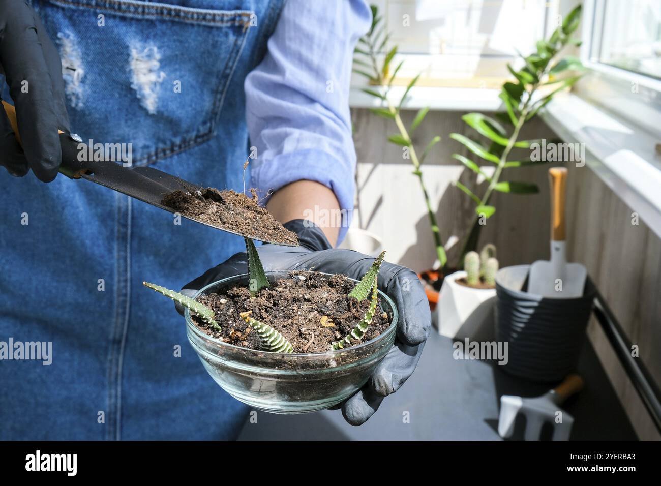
Estimate the distance that separates the black plastic pot located at [539, 327] and the white ceramic pot located at [464, 309].
=> 142 millimetres
Not the length, the width: how wide is the white ceramic pot located at [464, 309]?
=> 87 millimetres
How wide does the glass bowl located at [291, 369] measure?
=> 122 millimetres
Quick check: width of the black rubber glove located at [354, 269]?
=> 120 millimetres
